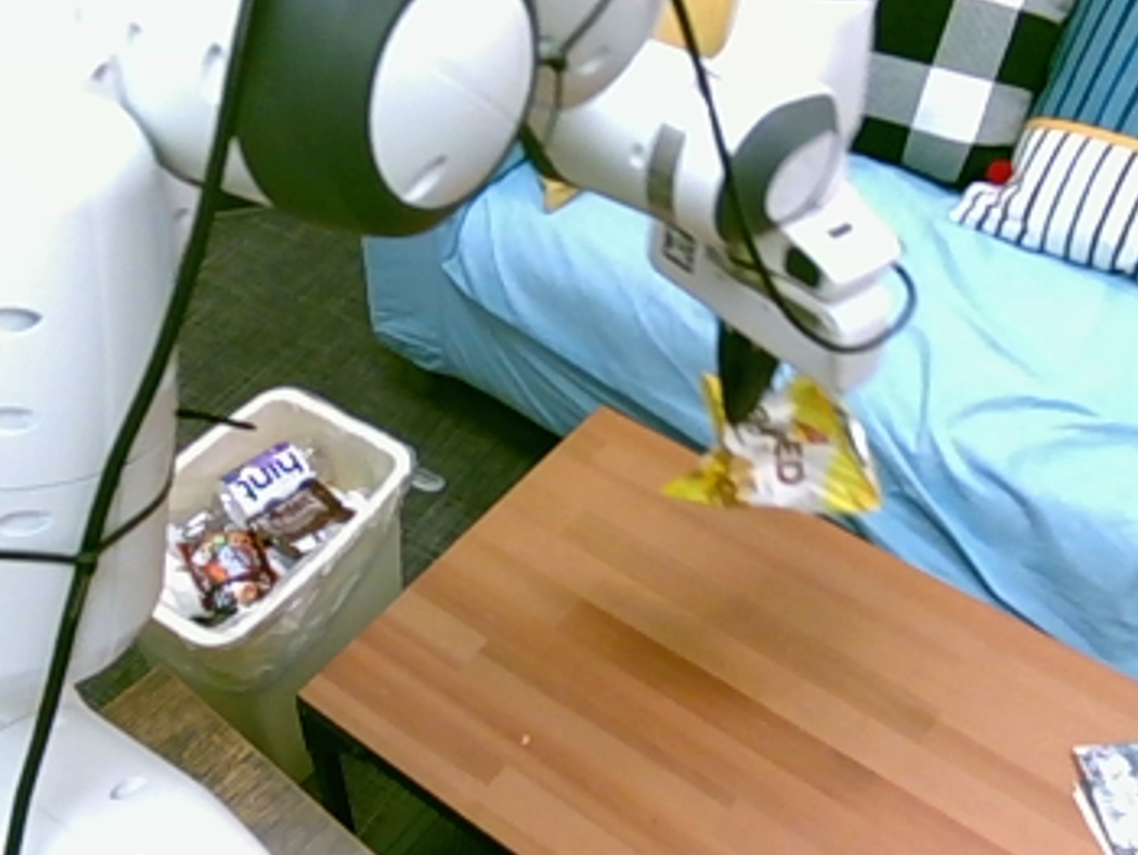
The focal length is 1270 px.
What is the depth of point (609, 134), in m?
0.734
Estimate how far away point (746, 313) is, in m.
0.896
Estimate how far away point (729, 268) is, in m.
0.893
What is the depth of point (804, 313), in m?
0.848
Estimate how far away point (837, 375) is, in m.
0.840
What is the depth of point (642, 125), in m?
0.722
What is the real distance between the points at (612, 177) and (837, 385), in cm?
22.0
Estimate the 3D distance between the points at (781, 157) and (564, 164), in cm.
13.4
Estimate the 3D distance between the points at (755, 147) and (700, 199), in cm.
4.1
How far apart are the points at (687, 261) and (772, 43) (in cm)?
23.0
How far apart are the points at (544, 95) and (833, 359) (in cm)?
36.9
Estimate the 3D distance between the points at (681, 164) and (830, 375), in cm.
21.0
